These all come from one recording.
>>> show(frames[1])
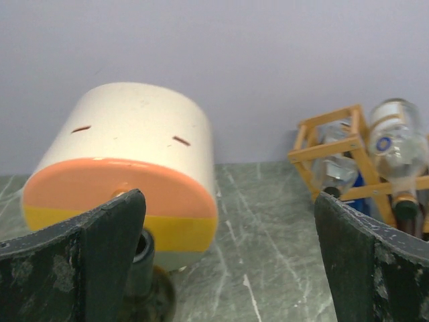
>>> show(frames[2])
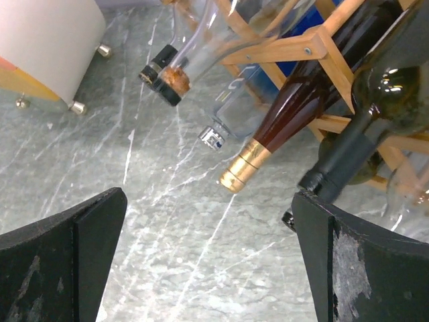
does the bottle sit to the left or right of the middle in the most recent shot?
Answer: right
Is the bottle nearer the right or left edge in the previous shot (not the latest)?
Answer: right
